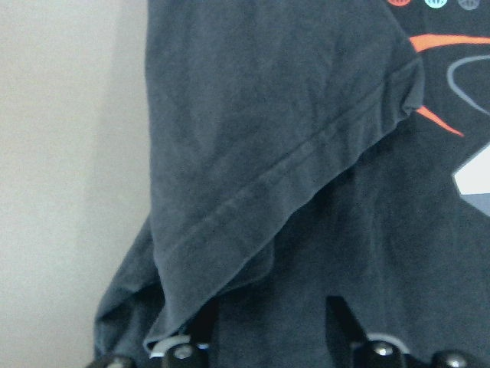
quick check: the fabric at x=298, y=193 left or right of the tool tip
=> Right.
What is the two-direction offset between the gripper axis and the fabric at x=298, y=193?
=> Right 1.2 cm, up 5.3 cm.
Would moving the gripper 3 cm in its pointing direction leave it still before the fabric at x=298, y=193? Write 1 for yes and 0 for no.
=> 0
